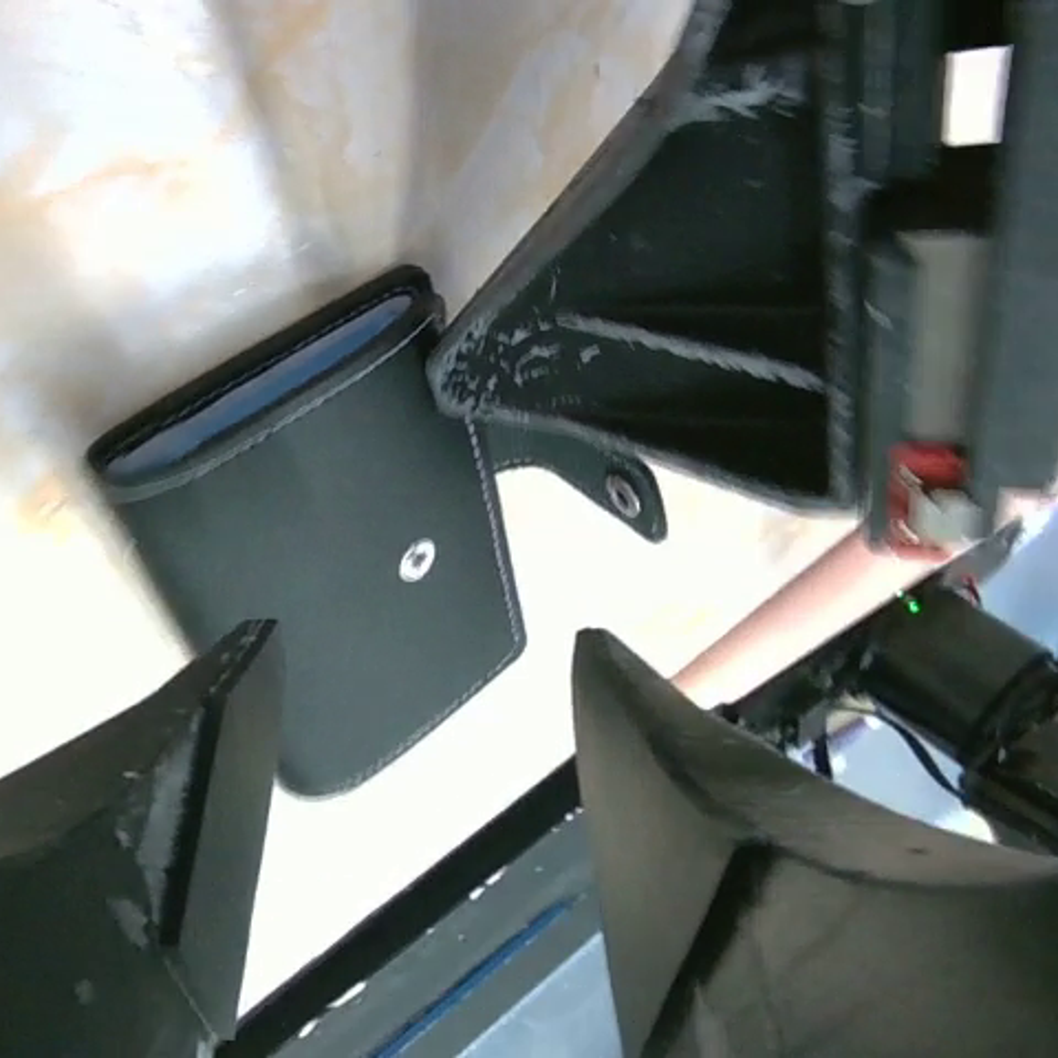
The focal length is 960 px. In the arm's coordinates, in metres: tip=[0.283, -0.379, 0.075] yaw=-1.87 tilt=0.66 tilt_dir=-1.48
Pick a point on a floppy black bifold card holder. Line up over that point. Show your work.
Floppy black bifold card holder: pixel (298, 486)
Going straight down, the gripper lands at: (289, 524)
Gap right in the picture ≈ 0.002 m
Gap up in the picture ≈ 0.007 m
Picture right, in the arm's axes = (cos(yaw), sin(yaw)) = (cos(-1.87), sin(-1.87)) = (-0.295, -0.956)
Picture up, in the arm's axes = (-sin(yaw), cos(yaw)) = (0.956, -0.295)
Move = gap right × picture right + gap up × picture up = 0.002 × (-0.295, -0.956) + 0.007 × (0.956, -0.295) = (0.006, -0.004) m
Goal = tip + move = (0.283, -0.379) + (0.006, -0.004) = (0.289, -0.383) m
Distance to move = √(0.006² + (-0.004)²) = 0.007 m
Lined up already (within 0.02 m)? 0.007 < 0.02, so yes
